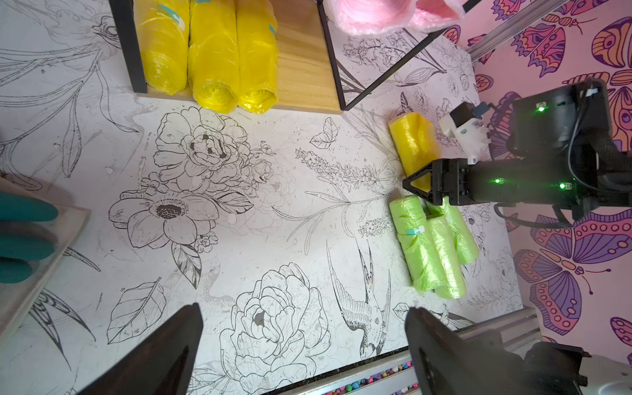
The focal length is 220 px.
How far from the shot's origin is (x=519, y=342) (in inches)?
19.99

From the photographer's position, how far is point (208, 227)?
25.5cm

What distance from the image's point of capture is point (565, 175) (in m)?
0.244

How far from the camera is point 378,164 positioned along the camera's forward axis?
41.0 centimetres

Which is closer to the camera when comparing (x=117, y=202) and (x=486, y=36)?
(x=117, y=202)

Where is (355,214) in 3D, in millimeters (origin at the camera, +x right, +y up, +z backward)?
(82, -32, -361)

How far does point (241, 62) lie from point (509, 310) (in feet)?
2.423

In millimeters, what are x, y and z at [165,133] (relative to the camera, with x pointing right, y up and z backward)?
(-160, 64, -253)

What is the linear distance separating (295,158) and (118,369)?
11.26 inches

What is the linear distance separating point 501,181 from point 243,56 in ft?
1.183

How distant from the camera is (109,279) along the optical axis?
20.6 cm

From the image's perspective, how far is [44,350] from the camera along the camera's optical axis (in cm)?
17.9

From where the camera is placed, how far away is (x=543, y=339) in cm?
56.0

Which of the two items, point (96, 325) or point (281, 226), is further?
point (281, 226)

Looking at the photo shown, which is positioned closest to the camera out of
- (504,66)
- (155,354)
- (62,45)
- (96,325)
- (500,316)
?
(155,354)

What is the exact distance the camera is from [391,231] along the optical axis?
391 mm

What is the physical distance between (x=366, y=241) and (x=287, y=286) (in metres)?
0.149
